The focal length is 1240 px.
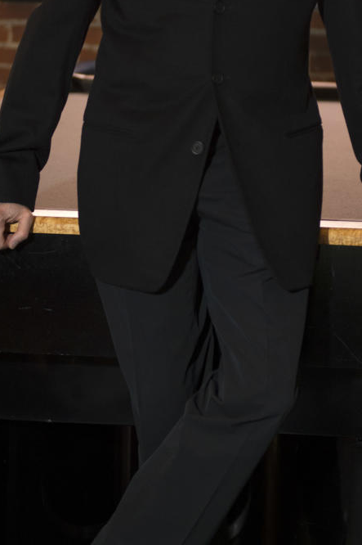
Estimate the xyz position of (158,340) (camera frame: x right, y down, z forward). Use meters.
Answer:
(-0.03, 0.10, 1.89)

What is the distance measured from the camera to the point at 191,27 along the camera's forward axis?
1.76m

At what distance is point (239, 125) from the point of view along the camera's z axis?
69.8 inches

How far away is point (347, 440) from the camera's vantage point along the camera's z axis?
224cm

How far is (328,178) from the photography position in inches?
98.9

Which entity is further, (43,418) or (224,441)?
(43,418)

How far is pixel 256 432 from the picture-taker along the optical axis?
6.05 ft

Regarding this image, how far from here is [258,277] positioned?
6.00 feet

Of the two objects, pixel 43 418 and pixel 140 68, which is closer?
pixel 140 68

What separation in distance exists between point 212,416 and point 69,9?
0.64 m

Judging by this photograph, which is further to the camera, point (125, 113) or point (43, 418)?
point (43, 418)

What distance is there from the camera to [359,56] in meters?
1.88

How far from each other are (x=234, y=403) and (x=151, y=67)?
50cm

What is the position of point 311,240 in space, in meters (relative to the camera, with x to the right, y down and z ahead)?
(0.19, -0.05, 1.83)

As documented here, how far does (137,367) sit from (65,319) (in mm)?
161

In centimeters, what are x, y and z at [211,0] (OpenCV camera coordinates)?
(4, -39, 175)

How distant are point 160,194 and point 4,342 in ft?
1.33

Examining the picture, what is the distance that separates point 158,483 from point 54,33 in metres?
0.69

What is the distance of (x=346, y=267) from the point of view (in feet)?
6.30

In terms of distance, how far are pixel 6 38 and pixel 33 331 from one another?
452 centimetres

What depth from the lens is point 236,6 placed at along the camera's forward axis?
5.76 feet
